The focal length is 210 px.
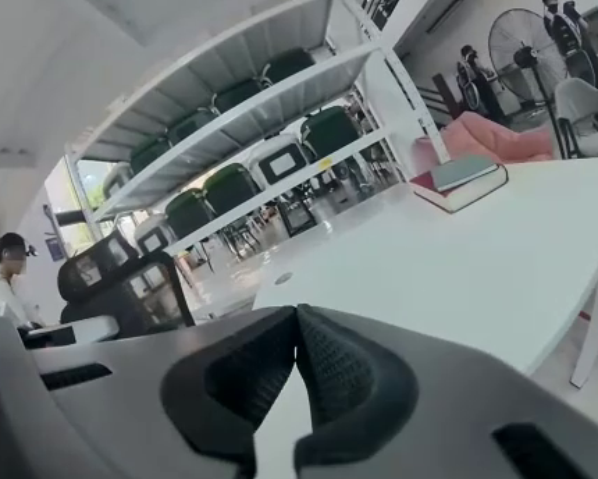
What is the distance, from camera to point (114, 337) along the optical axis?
0.651 feet

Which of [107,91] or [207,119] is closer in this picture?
[207,119]

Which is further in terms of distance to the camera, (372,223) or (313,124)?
(313,124)

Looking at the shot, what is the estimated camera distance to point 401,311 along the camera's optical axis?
313mm

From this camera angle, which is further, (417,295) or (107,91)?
(107,91)

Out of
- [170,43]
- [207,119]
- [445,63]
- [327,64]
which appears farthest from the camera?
[445,63]

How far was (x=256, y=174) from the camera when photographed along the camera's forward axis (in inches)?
44.39

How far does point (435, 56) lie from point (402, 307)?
6095mm

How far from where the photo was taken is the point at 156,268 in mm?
709

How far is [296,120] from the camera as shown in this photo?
1.512m

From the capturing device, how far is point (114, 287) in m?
0.647

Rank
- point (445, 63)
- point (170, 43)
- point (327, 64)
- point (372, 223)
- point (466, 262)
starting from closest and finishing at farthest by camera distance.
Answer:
point (466, 262), point (372, 223), point (327, 64), point (170, 43), point (445, 63)

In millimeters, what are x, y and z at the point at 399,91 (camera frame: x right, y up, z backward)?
(797, 1109, -1290)

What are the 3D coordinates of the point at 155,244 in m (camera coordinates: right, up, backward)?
(-0.956, -0.059, -1.251)

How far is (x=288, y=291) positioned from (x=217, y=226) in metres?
0.637

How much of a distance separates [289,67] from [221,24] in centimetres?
126.5

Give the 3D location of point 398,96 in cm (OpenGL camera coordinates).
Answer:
(78.4, 106.6, -130.8)

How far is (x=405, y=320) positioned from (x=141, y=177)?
1308 millimetres

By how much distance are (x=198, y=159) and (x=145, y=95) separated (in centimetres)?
52.9

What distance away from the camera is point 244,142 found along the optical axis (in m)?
1.469

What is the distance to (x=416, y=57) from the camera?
3881 millimetres

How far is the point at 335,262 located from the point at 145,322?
2.366 feet

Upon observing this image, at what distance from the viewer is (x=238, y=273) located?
5.131ft
